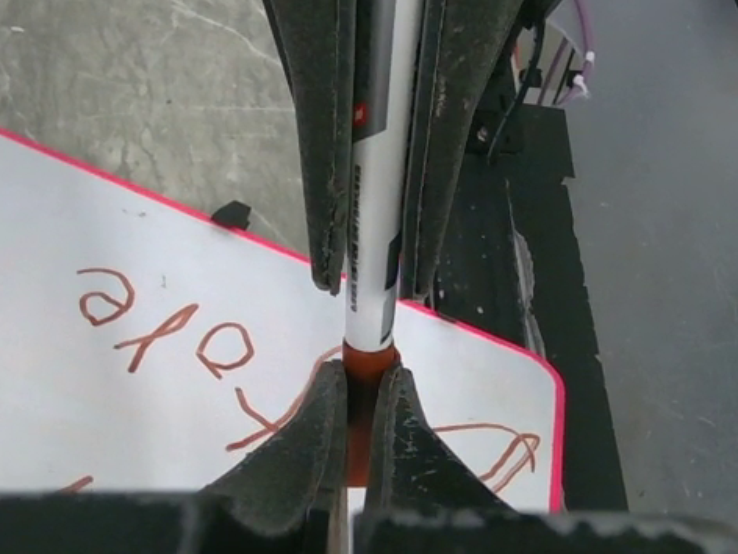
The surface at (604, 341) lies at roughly 48.2 centimetres from the camera.
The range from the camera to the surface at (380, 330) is 13.4 centimetres.
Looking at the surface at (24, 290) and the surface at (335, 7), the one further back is the surface at (24, 290).
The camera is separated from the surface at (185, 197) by 46.4 centimetres.
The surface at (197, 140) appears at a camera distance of 48.3 centimetres.
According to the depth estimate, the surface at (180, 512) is 3.8 centimetres from the camera.
